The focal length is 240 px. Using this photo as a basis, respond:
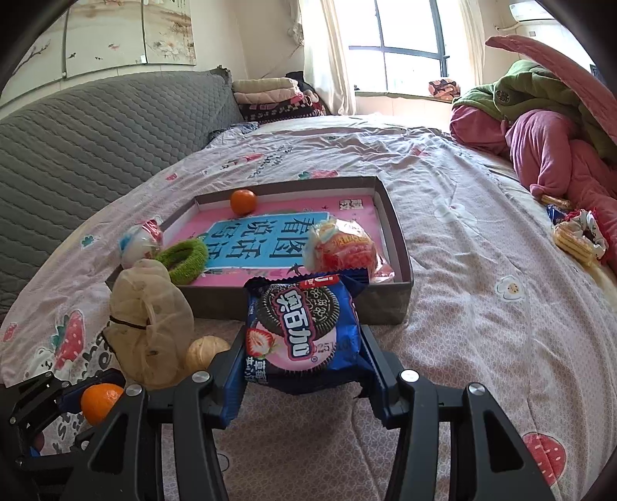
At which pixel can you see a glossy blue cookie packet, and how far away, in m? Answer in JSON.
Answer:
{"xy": [305, 332], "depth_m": 0.095}

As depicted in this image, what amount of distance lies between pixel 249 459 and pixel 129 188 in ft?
3.175

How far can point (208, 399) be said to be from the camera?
6.8cm

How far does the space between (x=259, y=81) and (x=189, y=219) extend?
1750 mm

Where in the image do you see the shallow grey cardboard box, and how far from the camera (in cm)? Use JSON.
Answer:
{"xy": [390, 305], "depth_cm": 14.6}

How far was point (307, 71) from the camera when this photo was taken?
6.044 ft

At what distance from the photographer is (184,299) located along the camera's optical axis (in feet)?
0.474

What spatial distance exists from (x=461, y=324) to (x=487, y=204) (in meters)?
0.257

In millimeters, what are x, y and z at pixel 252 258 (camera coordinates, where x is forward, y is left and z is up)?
(234, 54, 12)

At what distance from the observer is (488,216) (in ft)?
0.837

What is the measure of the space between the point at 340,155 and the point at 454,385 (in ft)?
1.722

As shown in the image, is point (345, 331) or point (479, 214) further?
point (479, 214)

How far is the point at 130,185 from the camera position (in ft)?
2.247

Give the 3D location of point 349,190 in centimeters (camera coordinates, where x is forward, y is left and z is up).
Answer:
(32.0, -6.1, 11.3)

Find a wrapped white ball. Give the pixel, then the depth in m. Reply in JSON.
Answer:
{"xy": [141, 241], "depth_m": 0.211}

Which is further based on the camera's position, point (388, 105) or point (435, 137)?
point (388, 105)

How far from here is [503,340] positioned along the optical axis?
12.2 centimetres

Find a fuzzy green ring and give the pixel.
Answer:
[185, 256]

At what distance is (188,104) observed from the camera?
0.965m

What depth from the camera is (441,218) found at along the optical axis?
0.254 m

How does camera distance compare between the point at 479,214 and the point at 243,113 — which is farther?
the point at 243,113
